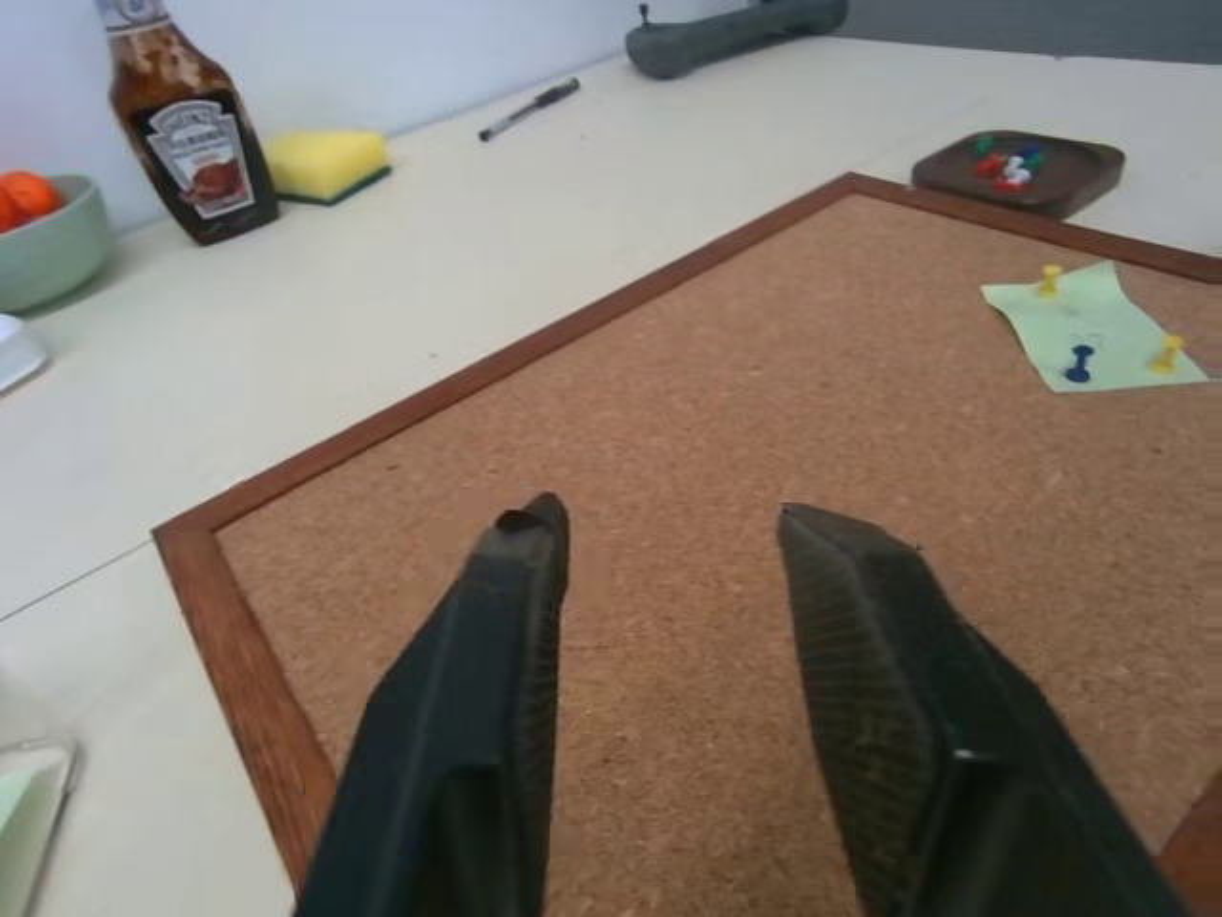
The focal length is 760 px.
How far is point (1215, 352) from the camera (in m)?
0.264
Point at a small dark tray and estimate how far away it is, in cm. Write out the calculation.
Location: (1079, 172)
Endpoints: (927, 157), (1113, 187)
Size in pixels = √((1113 − 927)² + (187 − 157)²) = 188 px
Real size ≈ 9.5 cm
Distance = focal length × real size ÷ size in pixels = 760 × 9.5 ÷ 188 = 38.4 cm
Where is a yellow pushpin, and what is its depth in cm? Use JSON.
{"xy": [1165, 363], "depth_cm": 26.0}
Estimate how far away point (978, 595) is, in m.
0.202
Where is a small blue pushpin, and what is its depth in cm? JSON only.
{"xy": [1083, 352], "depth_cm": 25.8}
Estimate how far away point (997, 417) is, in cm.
25.6
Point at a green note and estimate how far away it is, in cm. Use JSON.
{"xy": [1093, 314], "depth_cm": 29.0}
